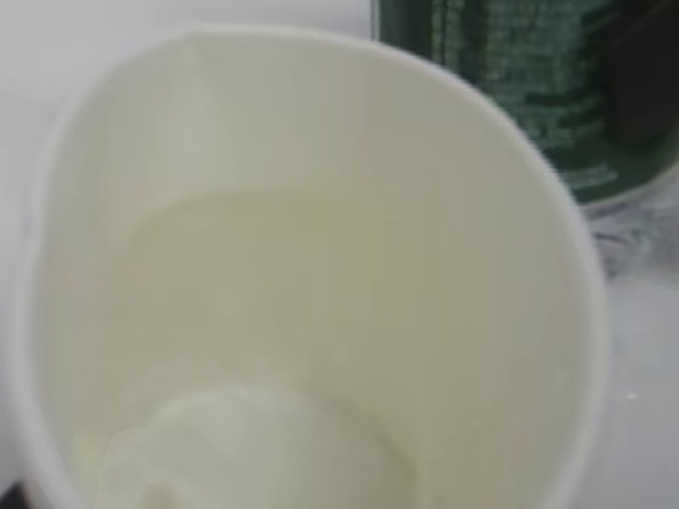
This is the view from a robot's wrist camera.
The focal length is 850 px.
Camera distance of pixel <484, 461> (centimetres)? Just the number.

11

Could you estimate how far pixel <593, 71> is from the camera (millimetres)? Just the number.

117

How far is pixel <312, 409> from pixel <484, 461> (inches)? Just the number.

2

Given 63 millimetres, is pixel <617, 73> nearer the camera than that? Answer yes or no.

No.

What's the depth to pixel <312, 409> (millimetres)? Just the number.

147

